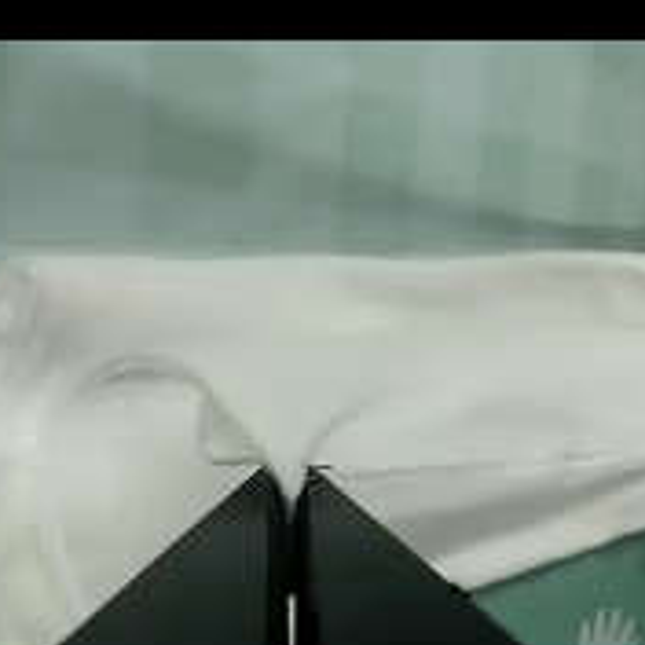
Operator: Is point 284,225 more distant from the camera than 20 cm? Return a boolean.
Robot: True
Operator: Which object has the greater depth, point 525,115 or point 34,371? Use a full sentence.
Robot: Checking point 525,115 against point 34,371, the farther from the camera turns out to be point 525,115.
Operator: Report the depth value at point 287,119. Use a full sentence.
Robot: Point 287,119 lies at roughly 27.4 cm from the camera.
Operator: At what distance from the camera does point 86,192 appear? Use a full sentence.
Robot: Relative to the camera, point 86,192 sits at a depth of 22.7 cm.
Operator: What's the depth of point 295,291 in this frame? Use a full sentence.
Robot: From where the picture was taken, point 295,291 is about 28.3 cm away.
